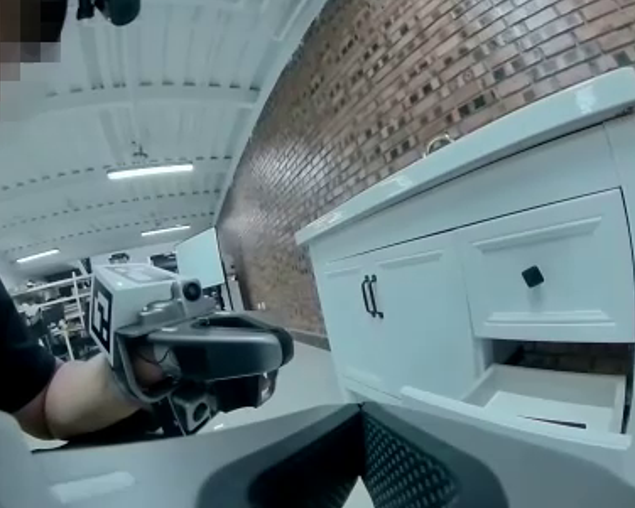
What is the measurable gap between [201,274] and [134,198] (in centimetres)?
195.2

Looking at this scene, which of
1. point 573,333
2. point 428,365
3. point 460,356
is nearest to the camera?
point 573,333

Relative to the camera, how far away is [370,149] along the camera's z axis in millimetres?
1316

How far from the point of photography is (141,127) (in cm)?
293.3

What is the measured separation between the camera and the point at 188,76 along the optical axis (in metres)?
2.478

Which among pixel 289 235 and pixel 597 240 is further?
pixel 289 235

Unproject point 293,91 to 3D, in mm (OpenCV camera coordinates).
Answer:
(-246, -1412, 2083)

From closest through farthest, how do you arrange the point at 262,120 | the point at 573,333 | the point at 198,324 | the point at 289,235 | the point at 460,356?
the point at 198,324 → the point at 573,333 → the point at 460,356 → the point at 289,235 → the point at 262,120

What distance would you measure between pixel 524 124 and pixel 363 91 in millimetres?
1246

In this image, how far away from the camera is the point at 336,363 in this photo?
3.155ft

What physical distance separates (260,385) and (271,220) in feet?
8.954

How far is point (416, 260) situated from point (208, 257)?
3.869 meters

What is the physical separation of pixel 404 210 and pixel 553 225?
0.316 m

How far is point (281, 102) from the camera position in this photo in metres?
2.321

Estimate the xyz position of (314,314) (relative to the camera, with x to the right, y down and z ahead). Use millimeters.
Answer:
(-29, 532, 2206)

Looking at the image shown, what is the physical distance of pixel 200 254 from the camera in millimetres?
3976

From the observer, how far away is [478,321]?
41.6 cm

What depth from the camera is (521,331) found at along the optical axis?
0.338m

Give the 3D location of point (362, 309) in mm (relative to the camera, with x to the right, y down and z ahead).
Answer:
(135, 171, 759)

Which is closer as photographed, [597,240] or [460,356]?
[597,240]

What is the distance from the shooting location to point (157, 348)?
168mm

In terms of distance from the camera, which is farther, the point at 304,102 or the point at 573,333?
the point at 304,102

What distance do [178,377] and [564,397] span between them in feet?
1.899
